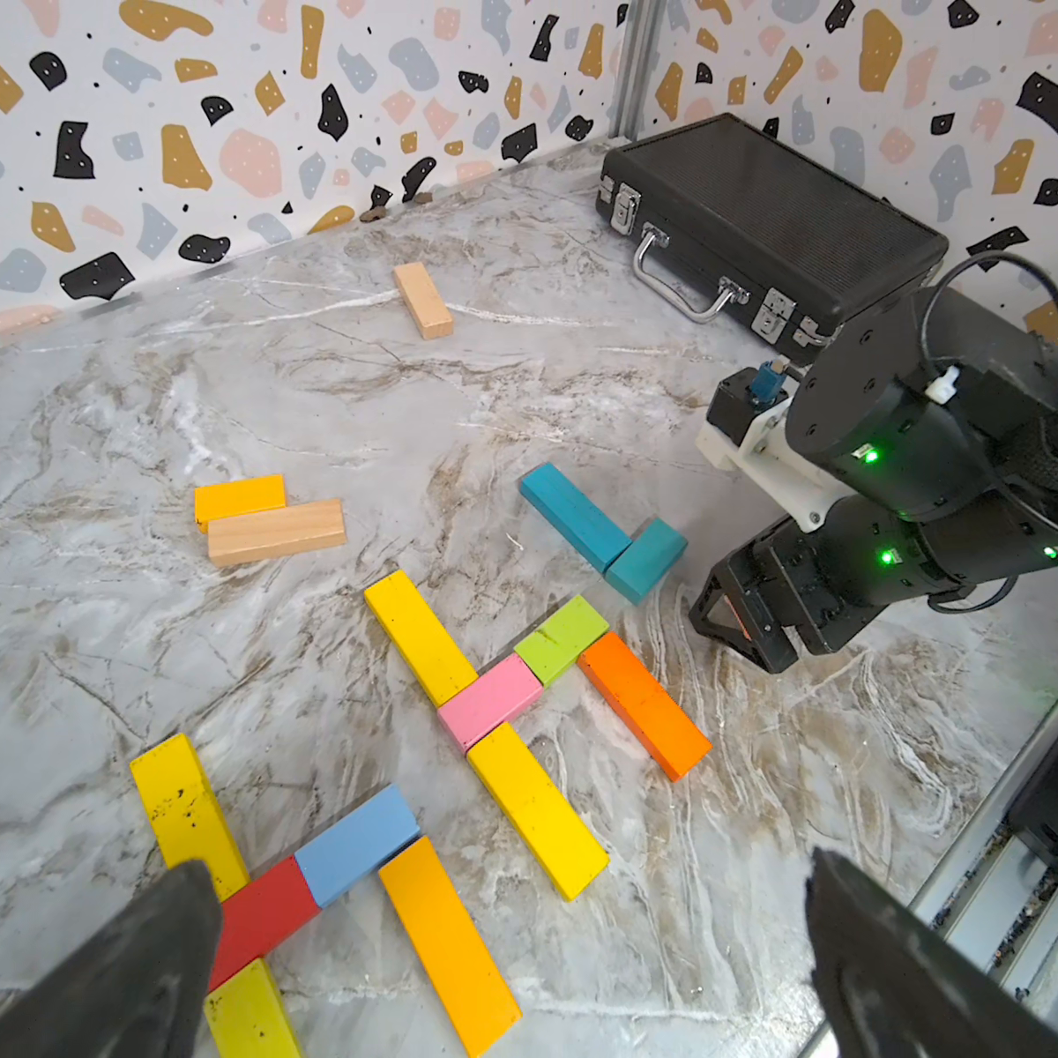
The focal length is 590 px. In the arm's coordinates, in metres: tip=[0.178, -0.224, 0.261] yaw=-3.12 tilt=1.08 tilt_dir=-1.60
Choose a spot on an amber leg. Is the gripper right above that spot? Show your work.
Amber leg: at (446, 942)
Going straight down, the gripper lands at: (462, 957)
Offset right in the picture ≈ -0.008 m
Offset up in the picture ≈ 0.006 m
Picture right, in the arm's axes = (cos(yaw), sin(yaw)) = (cos(-3.12), sin(-3.12)) = (-1.000, -0.022)
Picture up, in the arm's axes = (-sin(yaw), cos(yaw)) = (0.022, -1.000)
Move = offset right × picture right + offset up × picture up = -0.008 × (-1.000, -0.022) + 0.006 × (0.022, -1.000) = (0.008, -0.006) m
Target = tip + move = (0.178, -0.224) + (0.008, -0.006) = (0.186, -0.230) m
Length of the move = √(0.008² + (-0.006)²) = 0.010 m
Lined up (within 0.02 m)? 0.010 < 0.02, so yes
